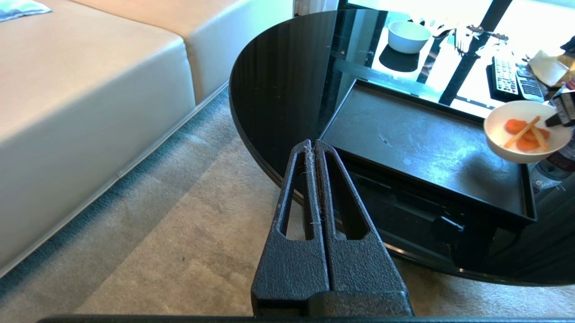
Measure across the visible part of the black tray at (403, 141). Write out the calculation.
Actual span ≈ 35.8 cm
Edge pixels: (333, 117), (530, 185)
Span in the image = sqrt((530 - 333)^2 + (185 - 117)^2) = 208 px
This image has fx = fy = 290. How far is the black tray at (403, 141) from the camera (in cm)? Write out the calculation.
Distance = focal length * actual span / span in the image = 290 * 35.8 / 208 = 49.9 cm
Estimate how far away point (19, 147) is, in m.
0.57
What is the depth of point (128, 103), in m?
0.77
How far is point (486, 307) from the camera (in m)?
0.79
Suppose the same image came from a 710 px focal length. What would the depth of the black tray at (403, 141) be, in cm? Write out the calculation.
Distance = focal length * actual span / span in the image = 710 * 35.8 / 208 = 122.2 cm
